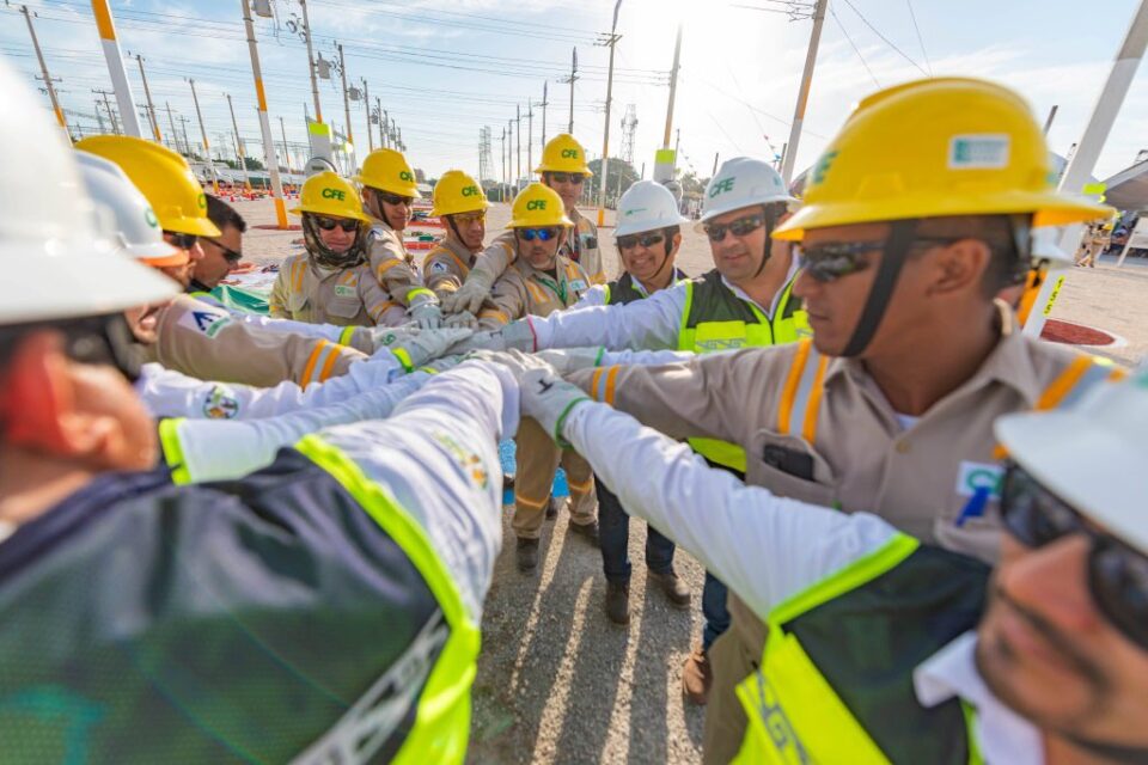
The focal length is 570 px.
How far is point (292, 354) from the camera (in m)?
1.22
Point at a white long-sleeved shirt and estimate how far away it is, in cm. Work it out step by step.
Pixel: (257, 399)
Edges: (140, 397), (403, 373)
Apparent size = √((403 - 140)² + (397 - 373)²) = 264 px
Physical size ≈ 46.6 cm
Depth = focal length × physical size / apparent size = 570 × 46.6 / 264 = 100.6 cm
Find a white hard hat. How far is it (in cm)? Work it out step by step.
Pixel: (126, 213)
Edges: (78, 151), (166, 264)
Apparent size = √((166 - 78)² + (264 - 151)²) = 143 px
Physical size ≈ 24.1 cm
Depth = focal length × physical size / apparent size = 570 × 24.1 / 143 = 96.1 cm
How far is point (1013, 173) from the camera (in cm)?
75.6
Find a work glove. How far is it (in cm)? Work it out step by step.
Pixel: (426, 346)
Edges: (395, 356), (470, 330)
Apparent size = √((470 - 395)² + (356 - 330)²) = 79 px
Physical size ≈ 18.1 cm
Depth = focal length × physical size / apparent size = 570 × 18.1 / 79 = 130.6 cm
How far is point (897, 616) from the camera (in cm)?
56.3
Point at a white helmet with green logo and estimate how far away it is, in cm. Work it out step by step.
Pixel: (742, 188)
Edges: (703, 200), (780, 176)
Apparent size = √((780 - 703)² + (200 - 176)²) = 81 px
Physical size ≈ 20.9 cm
Depth = focal length × physical size / apparent size = 570 × 20.9 / 81 = 147.1 cm
